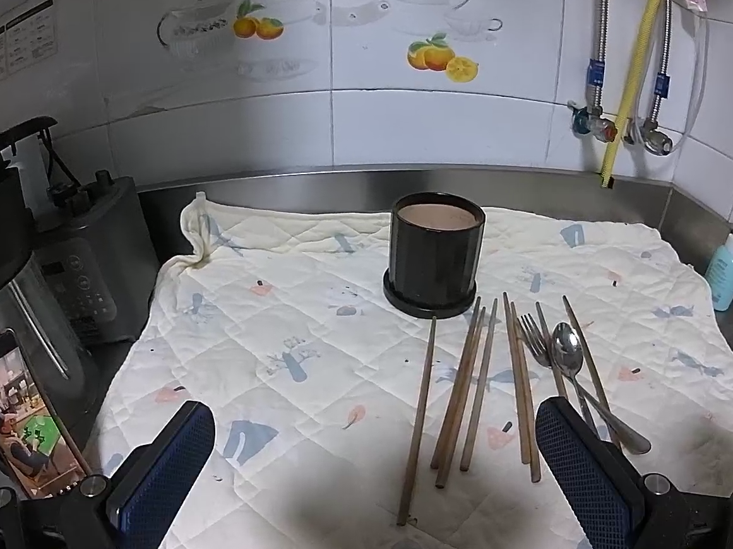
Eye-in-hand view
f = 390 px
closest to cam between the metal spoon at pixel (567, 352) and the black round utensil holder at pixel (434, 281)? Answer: The metal spoon.
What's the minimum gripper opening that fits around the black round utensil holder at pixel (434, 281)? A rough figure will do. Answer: ~10 cm.
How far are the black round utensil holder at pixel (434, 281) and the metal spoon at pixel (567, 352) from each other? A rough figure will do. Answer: ~16 cm.
